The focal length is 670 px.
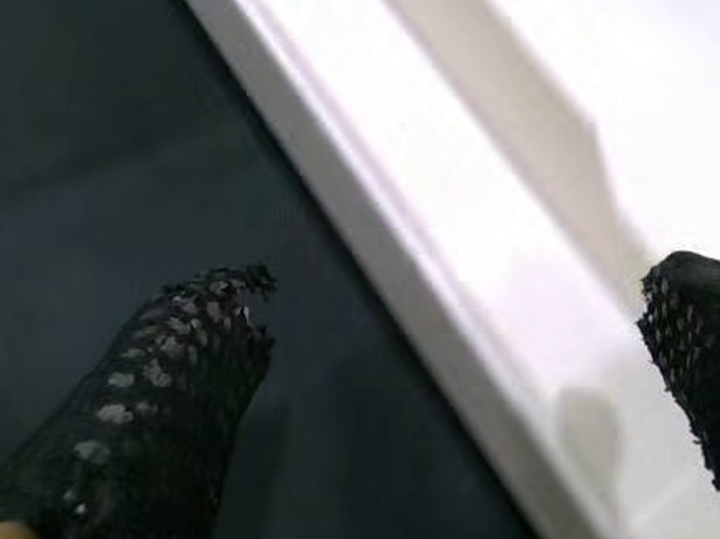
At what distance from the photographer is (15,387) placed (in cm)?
13.0

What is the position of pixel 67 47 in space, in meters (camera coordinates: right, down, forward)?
(-0.068, -0.052, 0.157)

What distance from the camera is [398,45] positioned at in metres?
0.168

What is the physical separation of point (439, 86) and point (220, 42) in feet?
0.176

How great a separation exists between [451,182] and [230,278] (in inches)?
3.00

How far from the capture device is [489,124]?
163 mm

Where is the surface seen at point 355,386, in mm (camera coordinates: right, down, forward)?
(-1, 24, 139)

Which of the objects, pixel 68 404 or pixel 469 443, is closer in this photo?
pixel 68 404

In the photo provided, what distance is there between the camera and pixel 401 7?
0.562 ft

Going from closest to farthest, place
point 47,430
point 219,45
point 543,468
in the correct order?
point 47,430 → point 543,468 → point 219,45

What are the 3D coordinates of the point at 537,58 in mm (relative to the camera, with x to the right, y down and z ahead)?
(43, -51, 157)

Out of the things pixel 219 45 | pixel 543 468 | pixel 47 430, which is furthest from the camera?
pixel 219 45

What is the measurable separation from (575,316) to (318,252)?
59mm

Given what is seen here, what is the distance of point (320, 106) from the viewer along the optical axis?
0.432ft

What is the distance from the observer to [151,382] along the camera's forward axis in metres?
0.069

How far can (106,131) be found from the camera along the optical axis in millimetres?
150

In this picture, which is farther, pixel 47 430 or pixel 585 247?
pixel 585 247

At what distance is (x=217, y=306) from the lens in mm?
86

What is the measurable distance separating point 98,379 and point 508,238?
104mm

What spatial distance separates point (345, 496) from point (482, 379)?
1.44 inches

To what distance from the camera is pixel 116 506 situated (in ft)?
0.198
